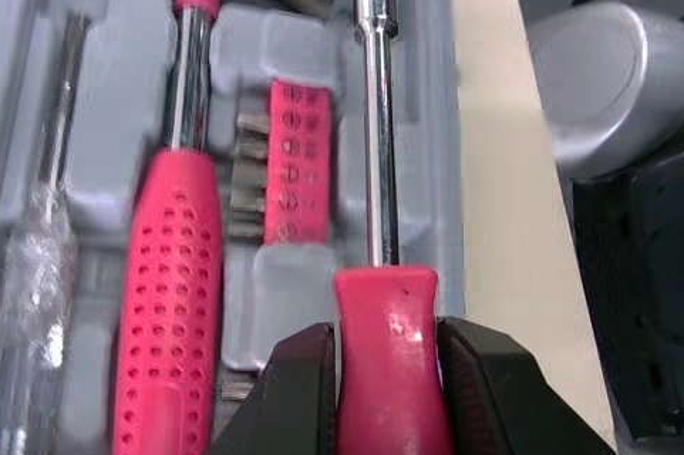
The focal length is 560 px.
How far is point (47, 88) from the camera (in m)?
0.13
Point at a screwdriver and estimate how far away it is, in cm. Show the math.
Pixel: (41, 248)
Endpoints: (2, 286), (71, 293)
Span in pixels = √((71 - 2)² + (293 - 286)²) = 69 px
Actual span ≈ 1.4 cm
Depth = focal length · actual span / span in pixels = 560 · 1.4 / 69 = 11.4 cm
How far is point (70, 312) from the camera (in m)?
0.12
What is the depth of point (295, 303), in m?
0.13
